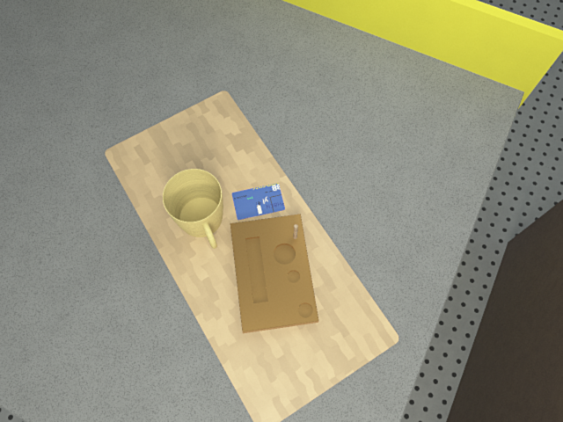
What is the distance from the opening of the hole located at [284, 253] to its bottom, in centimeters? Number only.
0.7
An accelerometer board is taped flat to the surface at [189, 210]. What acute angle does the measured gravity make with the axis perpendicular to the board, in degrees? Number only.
0
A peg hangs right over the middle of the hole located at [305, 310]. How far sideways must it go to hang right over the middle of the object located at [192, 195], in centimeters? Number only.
24.3
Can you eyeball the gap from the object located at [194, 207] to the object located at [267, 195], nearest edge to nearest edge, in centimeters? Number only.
2.3
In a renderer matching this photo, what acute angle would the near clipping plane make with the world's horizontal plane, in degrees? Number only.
22
